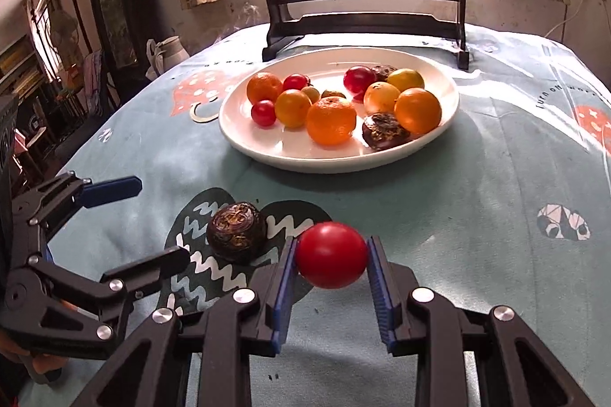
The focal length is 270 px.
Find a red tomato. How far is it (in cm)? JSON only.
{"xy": [331, 260], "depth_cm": 10.4}
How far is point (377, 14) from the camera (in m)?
0.42
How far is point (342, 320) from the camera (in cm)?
14.3
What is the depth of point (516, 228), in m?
0.16
